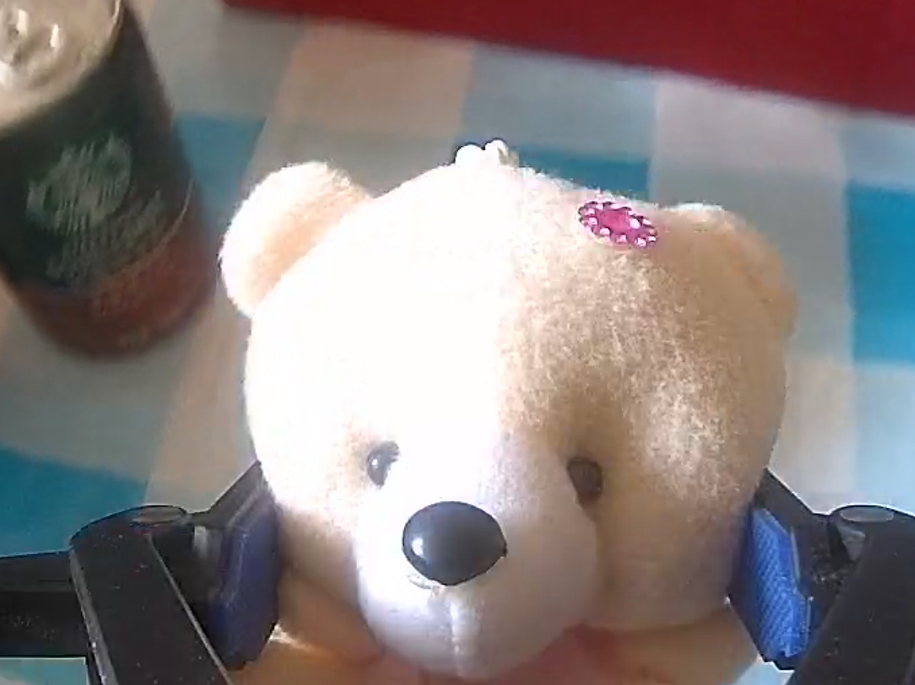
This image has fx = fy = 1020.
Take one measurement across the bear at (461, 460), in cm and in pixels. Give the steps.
True size ≈ 6.1 cm
Edge pixels: (262, 467), (771, 451)
Apparent size = √((771 − 262)² + (467 − 451)²) = 509 px
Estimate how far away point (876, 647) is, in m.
0.074
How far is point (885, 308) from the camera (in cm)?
25.0
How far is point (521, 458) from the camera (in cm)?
10.7
